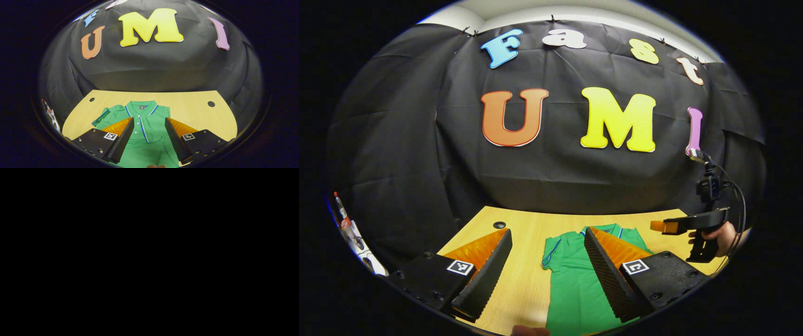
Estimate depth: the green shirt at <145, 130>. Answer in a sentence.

Measured from the camera, the green shirt at <145, 130> is 25.7 centimetres away.

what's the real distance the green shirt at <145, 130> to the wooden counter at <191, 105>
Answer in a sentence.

The distance separating the green shirt at <145, 130> and the wooden counter at <191, 105> is roughly 28.8 centimetres.

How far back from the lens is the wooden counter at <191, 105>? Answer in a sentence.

Measured from the camera, the wooden counter at <191, 105> is 36.0 centimetres away.

